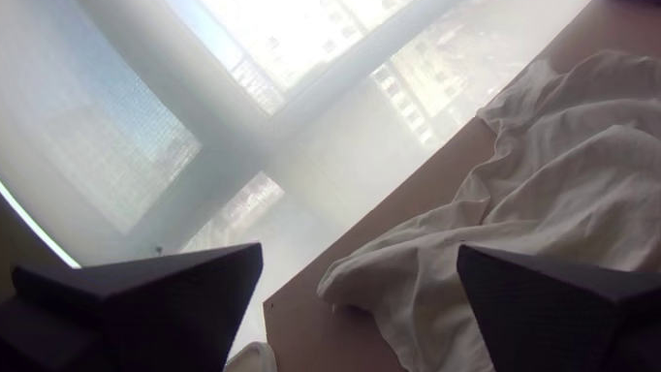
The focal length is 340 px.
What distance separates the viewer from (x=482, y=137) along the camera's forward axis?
0.493 m

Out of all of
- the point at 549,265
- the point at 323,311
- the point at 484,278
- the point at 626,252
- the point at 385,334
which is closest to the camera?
the point at 549,265

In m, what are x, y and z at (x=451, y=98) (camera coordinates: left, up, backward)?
(-0.257, 0.188, -0.667)

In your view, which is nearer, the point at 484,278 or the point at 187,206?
the point at 484,278

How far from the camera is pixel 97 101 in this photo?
536mm

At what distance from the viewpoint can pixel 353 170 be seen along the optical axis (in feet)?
2.267

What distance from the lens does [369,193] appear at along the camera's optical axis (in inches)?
27.90

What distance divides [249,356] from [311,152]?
401 mm

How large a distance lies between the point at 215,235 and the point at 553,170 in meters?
0.636

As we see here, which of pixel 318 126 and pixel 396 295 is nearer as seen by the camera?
pixel 396 295

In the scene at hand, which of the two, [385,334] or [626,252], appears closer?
[626,252]

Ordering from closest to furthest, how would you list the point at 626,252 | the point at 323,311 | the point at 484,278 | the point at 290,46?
1. the point at 484,278
2. the point at 626,252
3. the point at 323,311
4. the point at 290,46

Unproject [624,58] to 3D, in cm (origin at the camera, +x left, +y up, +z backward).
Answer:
(-42.2, 18.0, -31.6)

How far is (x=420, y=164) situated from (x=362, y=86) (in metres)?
0.187

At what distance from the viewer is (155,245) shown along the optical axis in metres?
0.672

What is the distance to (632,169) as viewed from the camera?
231 millimetres

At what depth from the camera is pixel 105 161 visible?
22.95 inches

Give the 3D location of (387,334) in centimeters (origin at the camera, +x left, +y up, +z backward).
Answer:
(-6.4, -17.8, -36.8)

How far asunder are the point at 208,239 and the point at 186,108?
0.282m

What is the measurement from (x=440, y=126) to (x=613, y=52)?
0.383 meters

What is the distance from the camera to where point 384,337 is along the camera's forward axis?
0.367 m

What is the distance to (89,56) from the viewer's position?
0.499 meters

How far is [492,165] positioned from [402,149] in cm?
27.5
